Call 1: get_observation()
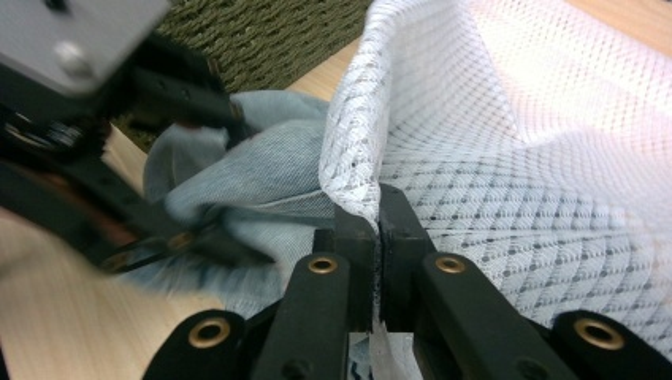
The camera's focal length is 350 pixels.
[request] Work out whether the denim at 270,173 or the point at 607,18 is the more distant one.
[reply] the point at 607,18
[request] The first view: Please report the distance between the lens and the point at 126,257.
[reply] 12.8 centimeters
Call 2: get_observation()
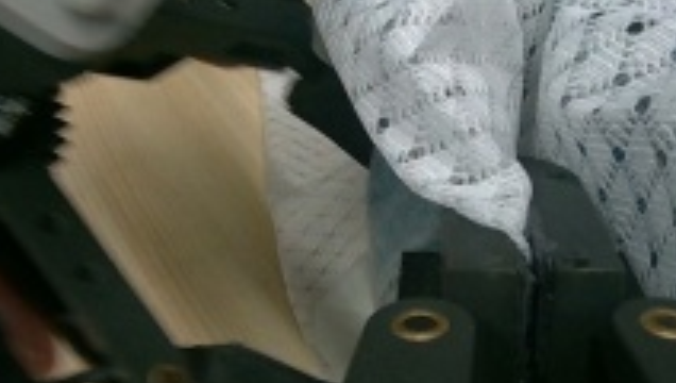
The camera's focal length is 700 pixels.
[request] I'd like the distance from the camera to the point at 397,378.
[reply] 6.4 centimeters
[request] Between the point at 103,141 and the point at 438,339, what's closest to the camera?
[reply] the point at 438,339
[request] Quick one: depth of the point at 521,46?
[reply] 10.1 centimeters
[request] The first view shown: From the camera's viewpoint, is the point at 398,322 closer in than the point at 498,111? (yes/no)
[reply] yes
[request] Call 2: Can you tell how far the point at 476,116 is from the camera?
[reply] 9.1 centimeters
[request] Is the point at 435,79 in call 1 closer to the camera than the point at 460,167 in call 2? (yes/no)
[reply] no
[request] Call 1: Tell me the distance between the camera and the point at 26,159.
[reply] 10.4 centimeters
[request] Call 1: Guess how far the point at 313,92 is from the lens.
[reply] 31.1 centimeters
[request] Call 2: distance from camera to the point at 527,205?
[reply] 9.1 centimeters
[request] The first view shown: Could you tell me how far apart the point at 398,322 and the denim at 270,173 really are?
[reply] 8.1 centimeters
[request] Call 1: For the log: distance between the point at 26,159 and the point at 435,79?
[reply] 20.0 centimeters
